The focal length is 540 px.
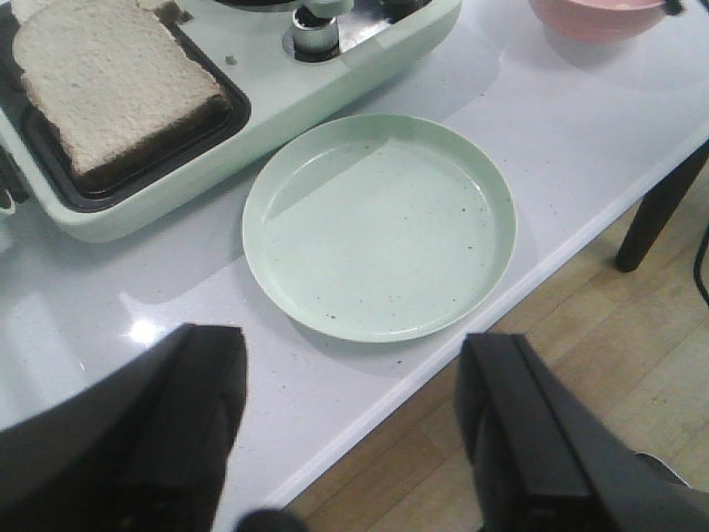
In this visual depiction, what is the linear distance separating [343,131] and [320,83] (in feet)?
0.15

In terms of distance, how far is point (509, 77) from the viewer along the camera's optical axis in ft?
1.51

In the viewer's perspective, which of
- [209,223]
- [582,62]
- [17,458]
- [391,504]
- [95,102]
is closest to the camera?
[17,458]

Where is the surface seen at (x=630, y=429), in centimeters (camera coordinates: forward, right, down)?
(103.6, 52.1, 35.5)

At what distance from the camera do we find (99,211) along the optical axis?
33.5 centimetres

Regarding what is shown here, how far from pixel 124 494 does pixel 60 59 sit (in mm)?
334

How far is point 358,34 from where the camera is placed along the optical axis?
0.41 m

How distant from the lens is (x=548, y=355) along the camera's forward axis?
44.00 inches

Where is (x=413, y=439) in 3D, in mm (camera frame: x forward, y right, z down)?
(1046, 112, 379)

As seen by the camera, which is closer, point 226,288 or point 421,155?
point 226,288

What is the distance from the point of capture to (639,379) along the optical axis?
108.4 cm

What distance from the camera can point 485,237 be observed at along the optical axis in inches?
14.63

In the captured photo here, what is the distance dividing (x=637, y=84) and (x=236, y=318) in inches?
14.43

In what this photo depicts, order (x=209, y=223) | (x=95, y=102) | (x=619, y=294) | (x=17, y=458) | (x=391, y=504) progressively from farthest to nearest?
(x=619, y=294) > (x=391, y=504) > (x=209, y=223) > (x=95, y=102) > (x=17, y=458)

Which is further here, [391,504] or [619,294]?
[619,294]

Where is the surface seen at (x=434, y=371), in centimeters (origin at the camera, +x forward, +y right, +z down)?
(33.6, 4.9, 8.1)

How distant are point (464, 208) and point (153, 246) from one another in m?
0.22

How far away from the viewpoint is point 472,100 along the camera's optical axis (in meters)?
0.45

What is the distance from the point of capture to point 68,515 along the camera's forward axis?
0.216ft

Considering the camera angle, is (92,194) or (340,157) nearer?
(92,194)

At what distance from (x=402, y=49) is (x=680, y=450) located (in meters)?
0.98

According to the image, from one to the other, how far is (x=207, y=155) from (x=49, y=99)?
9.4cm

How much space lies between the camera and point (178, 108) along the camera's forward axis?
1.153 ft
